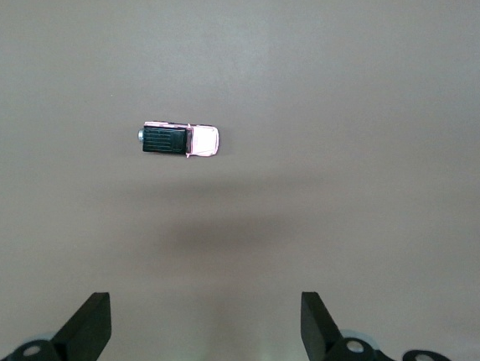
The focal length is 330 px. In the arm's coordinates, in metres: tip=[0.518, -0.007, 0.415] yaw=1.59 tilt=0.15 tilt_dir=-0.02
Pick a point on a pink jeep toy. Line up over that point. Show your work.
Pink jeep toy: at (179, 140)
Spot straight below the gripper: (222, 153)
Error right in the image ≈ -0.067 m
Error up in the image ≈ 0.031 m
Image right, in the arm's axes = (cos(yaw), sin(yaw)) = (cos(1.59), sin(1.59)) = (-0.019, 1.000)
Image up, in the arm's axes = (-sin(yaw), cos(yaw)) = (-1.000, -0.019)
Move = error right × image right + error up × image up = -0.067 × (-0.019, 1.000) + 0.031 × (-1.000, -0.019) = (-0.030, -0.068) m
New position = tip + move = (0.518, -0.007) + (-0.030, -0.068) = (0.488, -0.075) m
Length of the move = √((-0.030)² + (-0.068)²) = 0.074 m
Lined up before the move (within 0.02 m)? 0.074 ≥ 0.02, so no
